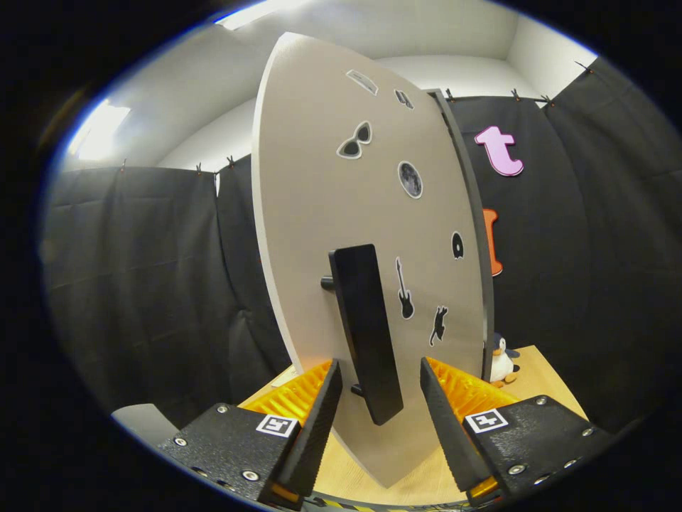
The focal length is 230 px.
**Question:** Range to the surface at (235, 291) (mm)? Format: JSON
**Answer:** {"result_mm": 1117}

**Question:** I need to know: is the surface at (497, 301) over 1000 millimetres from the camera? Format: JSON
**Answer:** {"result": false}

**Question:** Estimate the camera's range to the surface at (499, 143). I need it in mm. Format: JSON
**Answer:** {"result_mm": 658}

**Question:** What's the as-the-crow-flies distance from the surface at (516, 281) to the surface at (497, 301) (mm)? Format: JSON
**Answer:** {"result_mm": 120}

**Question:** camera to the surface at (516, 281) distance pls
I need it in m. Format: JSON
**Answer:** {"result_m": 0.69}

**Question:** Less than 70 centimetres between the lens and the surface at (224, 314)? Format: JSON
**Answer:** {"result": false}

